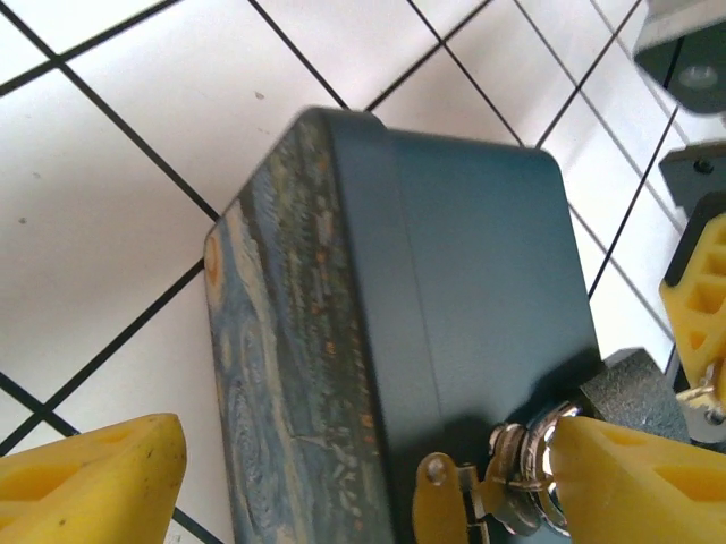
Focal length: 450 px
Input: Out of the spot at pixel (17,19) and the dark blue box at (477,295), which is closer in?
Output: The dark blue box at (477,295).
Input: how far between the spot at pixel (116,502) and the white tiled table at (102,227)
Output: Around 14.2cm.
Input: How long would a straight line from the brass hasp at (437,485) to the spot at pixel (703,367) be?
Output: Around 9.7cm.
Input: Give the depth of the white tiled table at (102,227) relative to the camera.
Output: Around 18.2cm.
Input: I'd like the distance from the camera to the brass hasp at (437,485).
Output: Around 8.8cm.
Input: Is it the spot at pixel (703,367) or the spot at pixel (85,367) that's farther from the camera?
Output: The spot at pixel (85,367).
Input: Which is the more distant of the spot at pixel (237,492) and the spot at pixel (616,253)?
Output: The spot at pixel (616,253).
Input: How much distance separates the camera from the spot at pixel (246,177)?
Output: Around 21.6cm.
